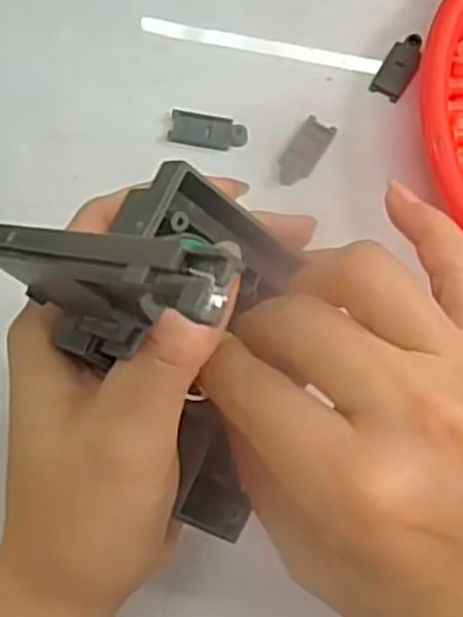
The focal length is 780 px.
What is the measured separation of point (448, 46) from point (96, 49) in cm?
16.7

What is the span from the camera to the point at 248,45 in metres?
0.373

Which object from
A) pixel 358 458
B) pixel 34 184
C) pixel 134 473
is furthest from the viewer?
pixel 34 184

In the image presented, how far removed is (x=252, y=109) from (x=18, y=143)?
11.0 cm

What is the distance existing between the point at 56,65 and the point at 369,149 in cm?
15.5

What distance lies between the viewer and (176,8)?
14.87 inches

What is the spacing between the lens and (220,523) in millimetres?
226

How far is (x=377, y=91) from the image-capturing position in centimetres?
36.4

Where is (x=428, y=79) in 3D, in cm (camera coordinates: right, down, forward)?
(8.7, -10.2, 33.6)

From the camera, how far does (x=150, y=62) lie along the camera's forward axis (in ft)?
1.208

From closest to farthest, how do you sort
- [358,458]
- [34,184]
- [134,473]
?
1. [358,458]
2. [134,473]
3. [34,184]

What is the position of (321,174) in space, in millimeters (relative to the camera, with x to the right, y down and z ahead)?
(41, -62, 351)

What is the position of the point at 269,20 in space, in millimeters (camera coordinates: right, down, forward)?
(19, -145, 377)

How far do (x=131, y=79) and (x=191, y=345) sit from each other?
21.8 centimetres

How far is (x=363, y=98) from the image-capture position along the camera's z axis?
1.197ft

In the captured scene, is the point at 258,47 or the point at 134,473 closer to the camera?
the point at 134,473

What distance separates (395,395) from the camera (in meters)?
0.179

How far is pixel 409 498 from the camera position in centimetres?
17.0

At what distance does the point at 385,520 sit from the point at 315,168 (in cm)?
21.2

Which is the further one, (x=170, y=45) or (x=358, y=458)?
(x=170, y=45)

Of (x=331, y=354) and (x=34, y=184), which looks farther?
(x=34, y=184)

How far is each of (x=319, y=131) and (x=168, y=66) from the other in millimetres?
82

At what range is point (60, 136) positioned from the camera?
1.166 feet
